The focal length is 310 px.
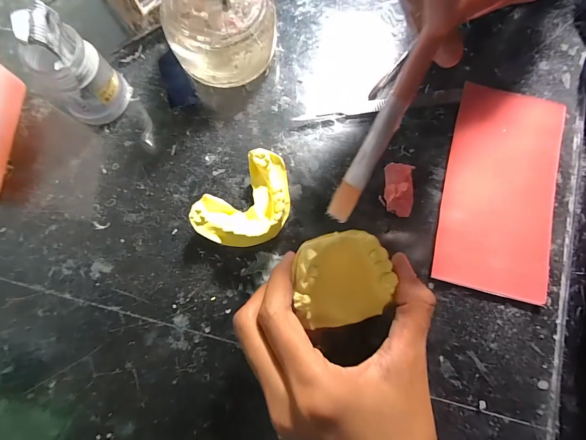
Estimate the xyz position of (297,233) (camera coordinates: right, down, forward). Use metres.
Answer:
(0.003, 0.009, 0.219)

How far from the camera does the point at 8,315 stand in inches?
8.15

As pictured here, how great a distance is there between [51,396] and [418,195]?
275mm

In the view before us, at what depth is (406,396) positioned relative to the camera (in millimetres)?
147

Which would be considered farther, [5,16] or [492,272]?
[5,16]

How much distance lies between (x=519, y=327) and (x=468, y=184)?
0.334ft

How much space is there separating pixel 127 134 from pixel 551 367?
331 millimetres

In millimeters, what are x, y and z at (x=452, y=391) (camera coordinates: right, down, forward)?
(102, 109, 200)

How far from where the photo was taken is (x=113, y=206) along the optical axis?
221mm

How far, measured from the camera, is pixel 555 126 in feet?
0.760

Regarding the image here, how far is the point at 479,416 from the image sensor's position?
0.198 meters

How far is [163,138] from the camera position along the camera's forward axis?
232mm

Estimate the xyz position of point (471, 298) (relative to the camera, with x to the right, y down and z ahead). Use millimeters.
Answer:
(121, 53, 213)

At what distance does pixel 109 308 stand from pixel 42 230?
73 millimetres

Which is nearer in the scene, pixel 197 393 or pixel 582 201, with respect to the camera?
pixel 197 393

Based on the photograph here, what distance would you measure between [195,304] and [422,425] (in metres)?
0.146

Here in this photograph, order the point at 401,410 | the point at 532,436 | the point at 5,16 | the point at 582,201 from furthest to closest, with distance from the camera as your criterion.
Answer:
1. the point at 5,16
2. the point at 582,201
3. the point at 532,436
4. the point at 401,410

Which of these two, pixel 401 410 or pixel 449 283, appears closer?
pixel 401 410

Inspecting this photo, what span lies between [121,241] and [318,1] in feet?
0.788

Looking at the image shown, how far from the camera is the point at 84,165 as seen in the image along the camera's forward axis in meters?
0.227

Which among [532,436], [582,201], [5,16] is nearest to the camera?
[532,436]

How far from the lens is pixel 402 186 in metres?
0.207

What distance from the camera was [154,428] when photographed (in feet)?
0.637
